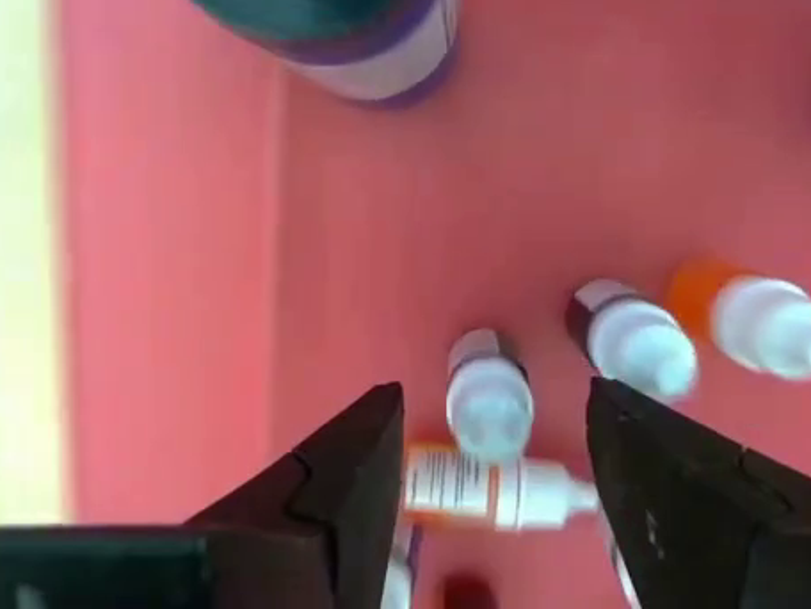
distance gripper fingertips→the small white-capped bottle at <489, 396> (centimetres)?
around 0.7 centimetres
